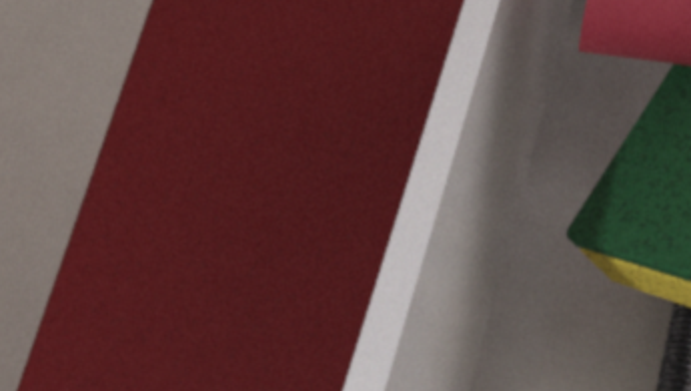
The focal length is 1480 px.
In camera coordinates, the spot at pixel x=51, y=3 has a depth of 1.630 metres.
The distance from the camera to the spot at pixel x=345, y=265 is 0.501 metres.
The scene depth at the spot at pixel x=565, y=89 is 0.526 metres.
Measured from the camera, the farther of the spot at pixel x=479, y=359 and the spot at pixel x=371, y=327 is the spot at pixel x=479, y=359.
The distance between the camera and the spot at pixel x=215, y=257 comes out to 0.509 metres.
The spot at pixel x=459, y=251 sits 0.405 metres from the camera.
